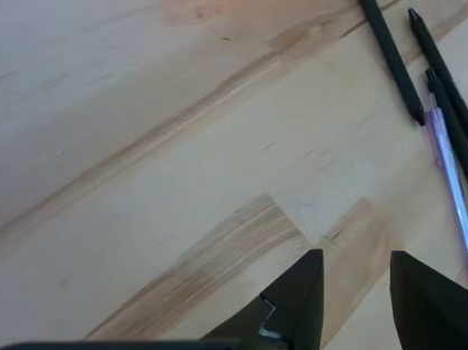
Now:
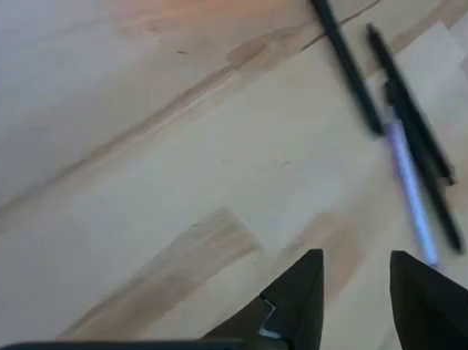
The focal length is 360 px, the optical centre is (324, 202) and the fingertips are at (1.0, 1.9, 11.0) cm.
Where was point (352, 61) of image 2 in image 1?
[392, 47]
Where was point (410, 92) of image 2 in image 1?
[451, 79]
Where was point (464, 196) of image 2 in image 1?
out of view
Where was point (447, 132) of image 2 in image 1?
out of view
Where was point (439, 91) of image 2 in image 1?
out of view
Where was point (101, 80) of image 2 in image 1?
[149, 67]
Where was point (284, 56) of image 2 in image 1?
[325, 42]
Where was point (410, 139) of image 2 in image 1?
[450, 127]
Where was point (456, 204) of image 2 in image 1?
out of view
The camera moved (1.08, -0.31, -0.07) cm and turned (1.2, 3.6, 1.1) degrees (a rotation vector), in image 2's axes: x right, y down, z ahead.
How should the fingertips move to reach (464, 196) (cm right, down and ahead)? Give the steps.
In image 1: out of view, so can't triangulate
Estimated depth: about 30.1 cm
Right of the camera = (x - centre x) * depth / focal length = (464 - 324) * 30.1 / 360 = 11.7 cm
Down from the camera = (y - centre y) * depth / focal length = (196 - 202) * 30.1 / 360 = -0.5 cm
Offset = (right, down, depth) - fingertips = (11.7, -0.5, 30.1) - (1.0, 1.9, 11.0) = (10.7, -2.4, 19.1) cm
If I closed now, would that point be between the fingertips? no
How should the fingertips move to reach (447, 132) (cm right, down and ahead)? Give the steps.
In image 1: out of view, so can't triangulate
Estimated depth: about 31.2 cm
Right of the camera = (x - centre x) * depth / focal length = (447 - 324) * 31.2 / 360 = 10.7 cm
Down from the camera = (y - centre y) * depth / focal length = (132 - 202) * 31.2 / 360 = -6.1 cm
Offset = (right, down, depth) - fingertips = (10.7, -6.1, 31.2) - (1.0, 1.9, 11.0) = (9.7, -8.0, 20.2) cm
If I closed now, would that point be between the fingertips? no
